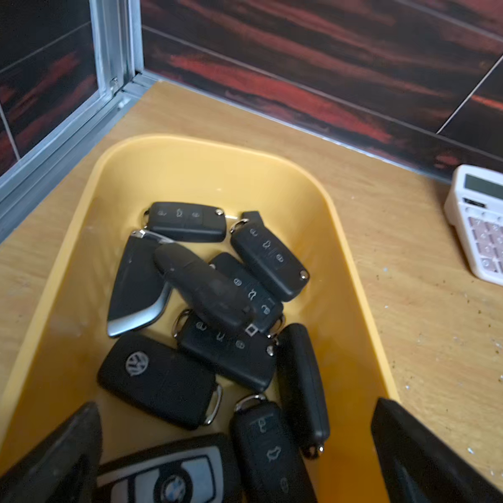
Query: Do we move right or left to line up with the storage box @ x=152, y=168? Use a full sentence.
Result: With respect to the fingers, the storage box is located on the left.
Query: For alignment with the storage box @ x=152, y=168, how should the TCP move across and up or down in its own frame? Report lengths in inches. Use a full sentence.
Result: In the gripper frame, pointing the fingers straight at the storage box @ x=152, y=168 calls for a shift of 2.5 in left and 1.7 in up.
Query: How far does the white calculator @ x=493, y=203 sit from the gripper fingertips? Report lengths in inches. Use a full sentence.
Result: Measured from the fingertips, the white calculator is 17.1 in away.
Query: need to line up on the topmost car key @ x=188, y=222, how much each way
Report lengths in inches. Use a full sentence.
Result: To aim the arm at the topmost car key @ x=188, y=222, jog it 1.5 in left and 0.2 in up.
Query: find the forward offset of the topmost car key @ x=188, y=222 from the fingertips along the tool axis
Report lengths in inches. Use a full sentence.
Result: Along where the gripper points, the separation between its tips and the topmost car key @ x=188, y=222 is 6.3 in.
